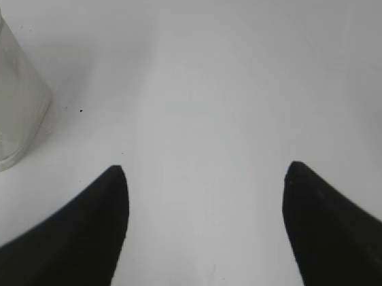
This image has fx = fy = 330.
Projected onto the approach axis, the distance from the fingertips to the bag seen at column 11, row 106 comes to 226 mm.
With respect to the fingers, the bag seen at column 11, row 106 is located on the left.
